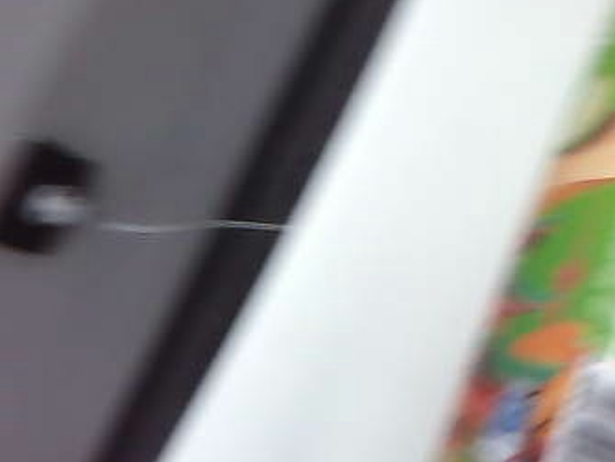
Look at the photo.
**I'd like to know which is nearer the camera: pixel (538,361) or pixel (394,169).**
pixel (538,361)

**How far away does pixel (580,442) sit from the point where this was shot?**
18.9 centimeters

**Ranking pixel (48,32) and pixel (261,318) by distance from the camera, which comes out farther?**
pixel (48,32)

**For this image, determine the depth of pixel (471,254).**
28.3 centimeters

